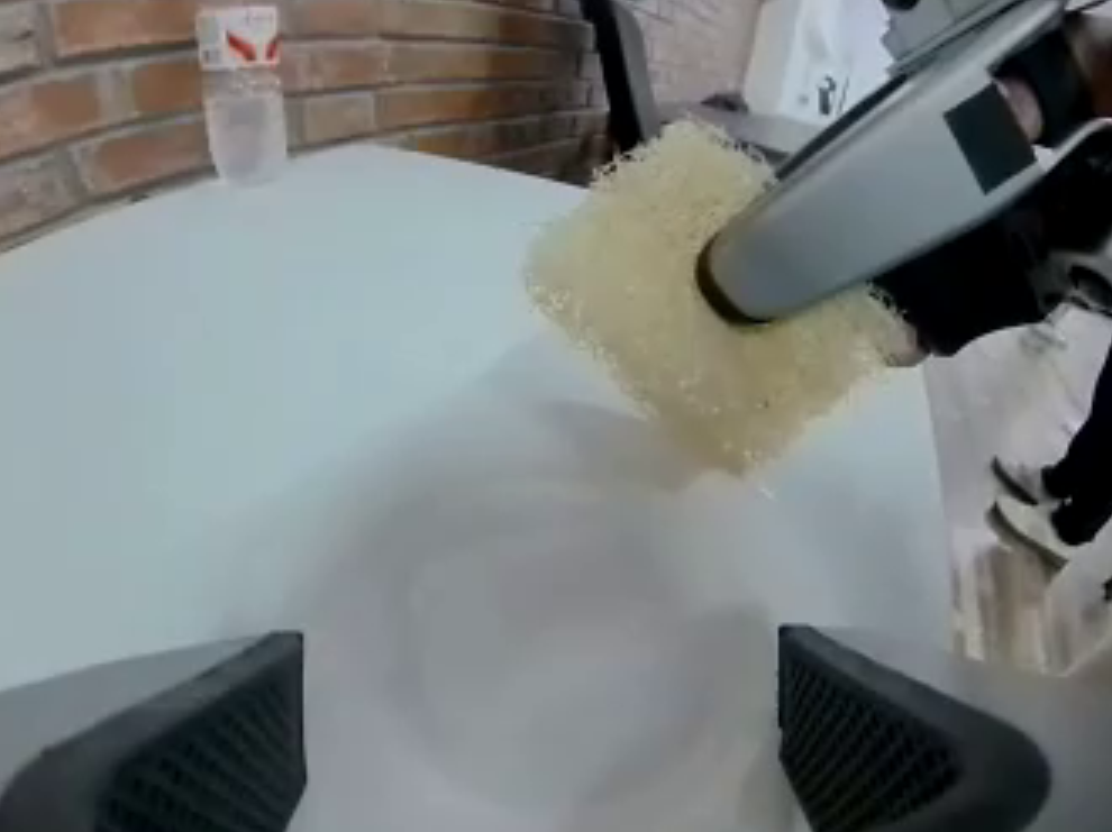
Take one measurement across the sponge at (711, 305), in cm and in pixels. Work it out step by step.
Actual size ≈ 7.8 cm
Edges: (598, 175), (810, 419)
Apparent size = √((810 − 598)² + (419 − 175)²) = 323 px
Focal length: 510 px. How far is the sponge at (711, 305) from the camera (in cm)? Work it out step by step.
Distance from the camera = focal length × actual size ÷ apparent size = 510 × 7.8 ÷ 323 = 12.3 cm
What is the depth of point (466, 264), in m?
0.30
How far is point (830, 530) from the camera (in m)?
0.16
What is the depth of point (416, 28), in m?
0.56
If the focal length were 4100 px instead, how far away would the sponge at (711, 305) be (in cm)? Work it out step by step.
Distance from the camera = focal length × actual size ÷ apparent size = 4100 × 7.8 ÷ 323 = 99.0 cm
